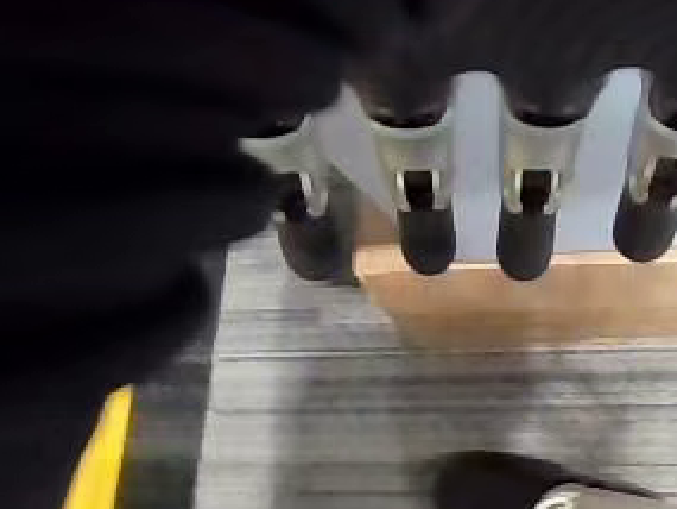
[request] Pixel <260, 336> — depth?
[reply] Depth: 672 millimeters.
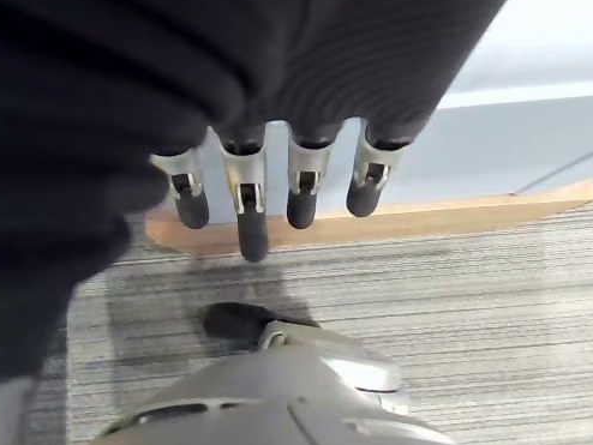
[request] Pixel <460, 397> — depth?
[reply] Depth: 606 millimeters.
